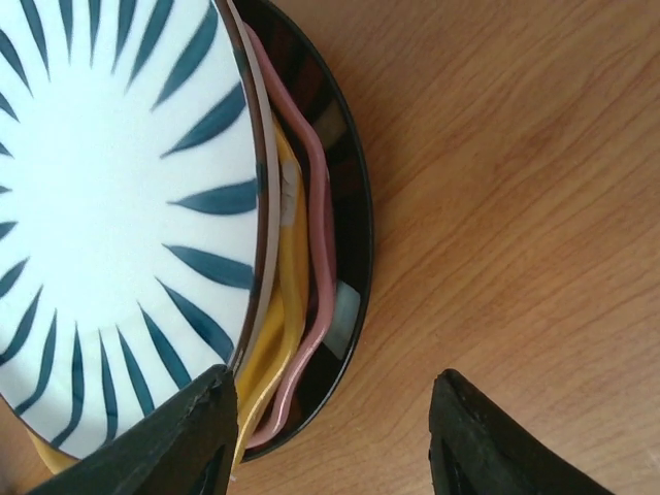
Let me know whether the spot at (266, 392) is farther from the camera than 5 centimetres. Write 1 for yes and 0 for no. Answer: 1
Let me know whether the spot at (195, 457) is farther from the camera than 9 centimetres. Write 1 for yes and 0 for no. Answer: 0
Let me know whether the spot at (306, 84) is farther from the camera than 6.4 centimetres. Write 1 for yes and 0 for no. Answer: 1
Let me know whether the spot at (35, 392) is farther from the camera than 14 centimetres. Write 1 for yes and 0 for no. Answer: 1
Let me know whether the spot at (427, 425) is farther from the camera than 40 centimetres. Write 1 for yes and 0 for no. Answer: 0
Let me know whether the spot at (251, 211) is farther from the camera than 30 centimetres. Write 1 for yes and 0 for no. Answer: 0
